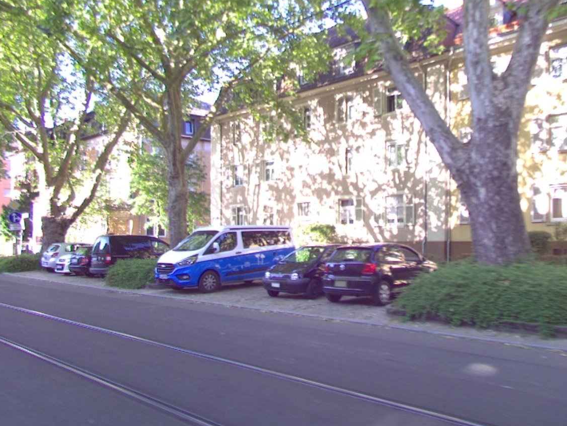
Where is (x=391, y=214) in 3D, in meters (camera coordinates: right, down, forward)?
(5.78, 0.08, 26.34)

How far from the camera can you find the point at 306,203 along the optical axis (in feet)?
100

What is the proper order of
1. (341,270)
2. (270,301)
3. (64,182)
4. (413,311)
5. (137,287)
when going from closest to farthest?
(413,311)
(341,270)
(270,301)
(137,287)
(64,182)

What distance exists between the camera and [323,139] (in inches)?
1174

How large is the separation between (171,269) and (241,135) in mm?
21376

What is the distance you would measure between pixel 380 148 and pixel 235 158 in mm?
12661

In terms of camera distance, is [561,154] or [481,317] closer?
[481,317]

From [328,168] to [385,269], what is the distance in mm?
18358

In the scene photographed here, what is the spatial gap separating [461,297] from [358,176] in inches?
758

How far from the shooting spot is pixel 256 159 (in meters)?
34.3

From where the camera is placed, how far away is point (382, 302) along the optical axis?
1133 centimetres

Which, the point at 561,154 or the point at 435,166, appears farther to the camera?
the point at 435,166

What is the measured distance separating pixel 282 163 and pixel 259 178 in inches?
91.0

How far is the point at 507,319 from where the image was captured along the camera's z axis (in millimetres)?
8120

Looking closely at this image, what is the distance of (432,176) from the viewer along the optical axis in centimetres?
2413

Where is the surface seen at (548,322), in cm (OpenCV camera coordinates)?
(425, 170, 761)

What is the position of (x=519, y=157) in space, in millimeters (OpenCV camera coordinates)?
(4845, -1114, 9916)

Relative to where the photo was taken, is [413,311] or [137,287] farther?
[137,287]

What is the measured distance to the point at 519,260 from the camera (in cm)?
941

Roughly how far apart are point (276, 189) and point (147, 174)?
14.1 meters

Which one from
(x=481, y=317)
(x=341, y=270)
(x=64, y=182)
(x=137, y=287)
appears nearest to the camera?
(x=481, y=317)

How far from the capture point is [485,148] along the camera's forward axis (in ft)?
32.2

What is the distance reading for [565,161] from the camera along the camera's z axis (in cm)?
1989
